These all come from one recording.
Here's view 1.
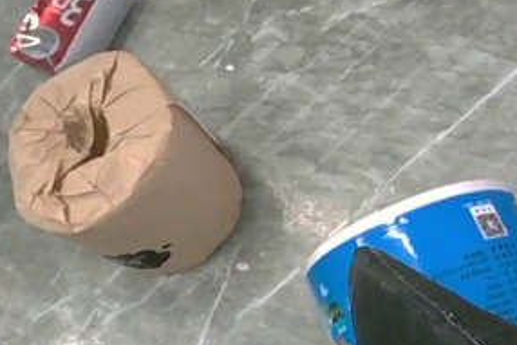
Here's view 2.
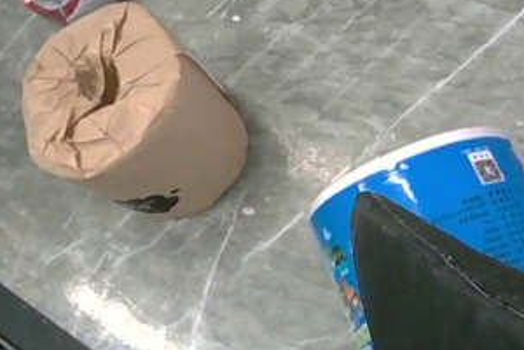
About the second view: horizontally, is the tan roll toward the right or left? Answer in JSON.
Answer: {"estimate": "left"}
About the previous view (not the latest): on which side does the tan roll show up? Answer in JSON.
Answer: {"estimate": "left"}
